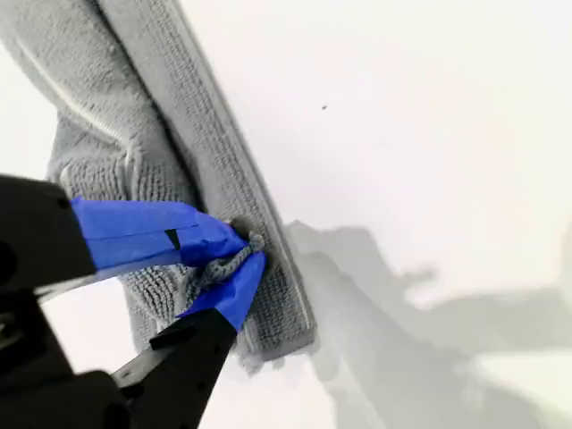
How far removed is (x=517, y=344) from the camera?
0.11 m

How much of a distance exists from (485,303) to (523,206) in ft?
0.10

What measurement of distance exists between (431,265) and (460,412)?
48 millimetres

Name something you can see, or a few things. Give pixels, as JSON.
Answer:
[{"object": "towel", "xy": [192, 134]}]

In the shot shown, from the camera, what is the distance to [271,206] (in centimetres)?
12.9

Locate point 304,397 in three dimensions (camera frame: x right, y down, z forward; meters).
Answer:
(0.005, 0.067, 0.148)

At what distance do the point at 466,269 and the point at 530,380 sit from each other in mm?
36

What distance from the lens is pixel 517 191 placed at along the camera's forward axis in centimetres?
10.2

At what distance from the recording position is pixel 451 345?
11.9 cm

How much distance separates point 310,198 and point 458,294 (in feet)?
0.17

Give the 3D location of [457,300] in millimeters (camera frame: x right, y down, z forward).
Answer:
(48, 25, 115)

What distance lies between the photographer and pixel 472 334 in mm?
116

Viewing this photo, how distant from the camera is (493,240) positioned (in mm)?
107

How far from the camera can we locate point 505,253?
107mm

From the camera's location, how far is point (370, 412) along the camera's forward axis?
0.14 meters

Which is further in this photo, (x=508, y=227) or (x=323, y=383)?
(x=323, y=383)
